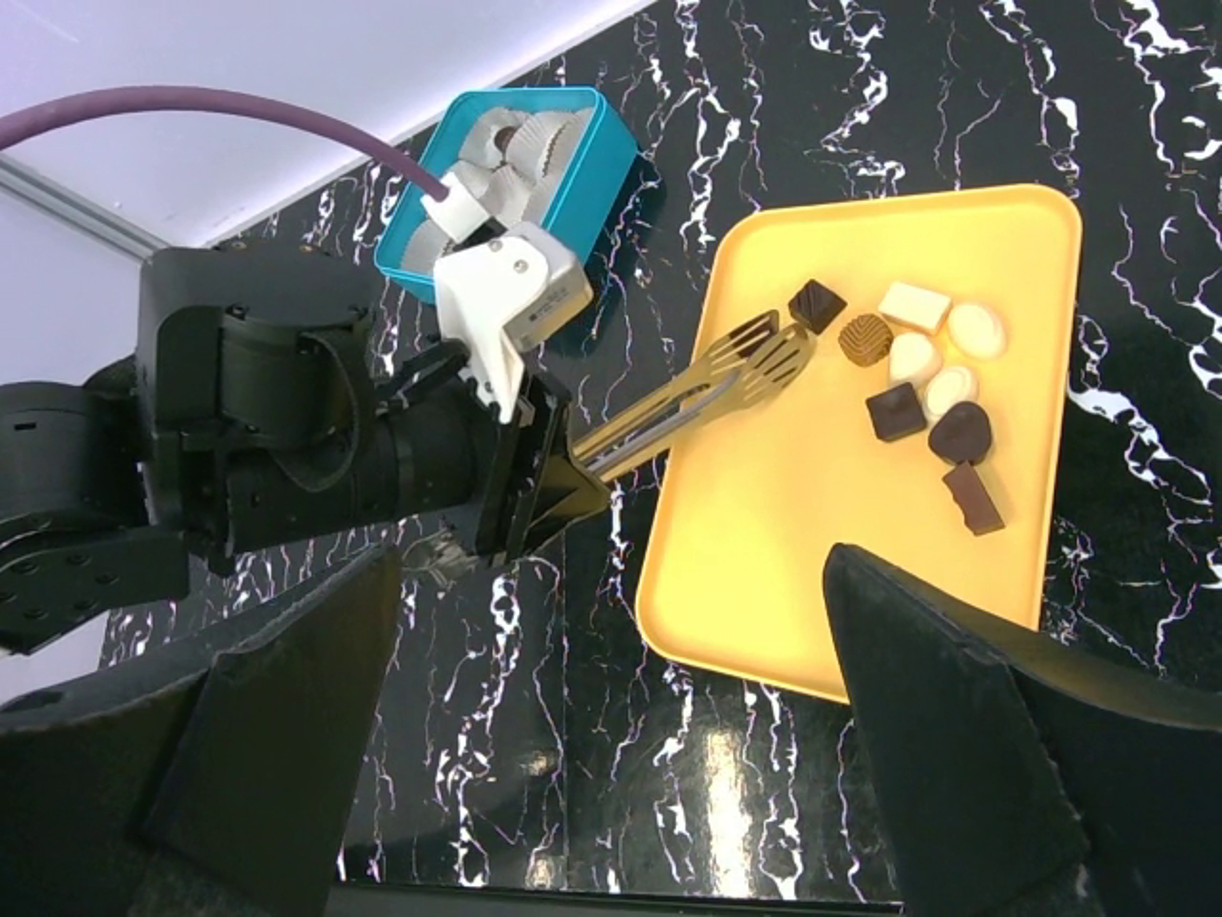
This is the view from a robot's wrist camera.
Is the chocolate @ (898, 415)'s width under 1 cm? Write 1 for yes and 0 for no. 0
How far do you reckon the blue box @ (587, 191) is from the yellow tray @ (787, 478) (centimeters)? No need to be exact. 28
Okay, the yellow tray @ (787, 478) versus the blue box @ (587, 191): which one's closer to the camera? yellow tray
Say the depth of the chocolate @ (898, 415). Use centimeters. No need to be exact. 42
